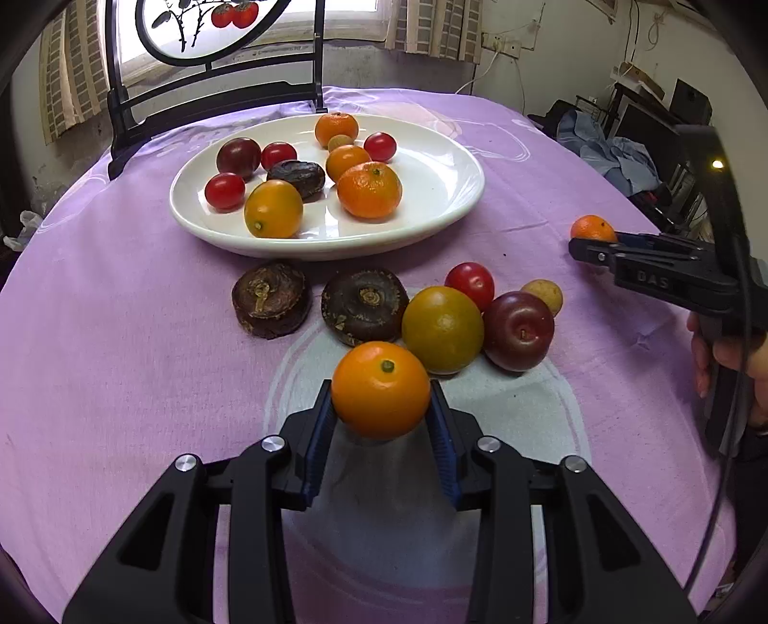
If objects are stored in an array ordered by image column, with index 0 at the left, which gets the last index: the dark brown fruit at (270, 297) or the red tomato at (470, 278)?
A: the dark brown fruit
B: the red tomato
B
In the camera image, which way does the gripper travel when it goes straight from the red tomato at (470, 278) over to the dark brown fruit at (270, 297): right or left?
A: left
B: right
A
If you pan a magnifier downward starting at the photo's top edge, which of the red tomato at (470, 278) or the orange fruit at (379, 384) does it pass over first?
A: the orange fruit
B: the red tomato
B
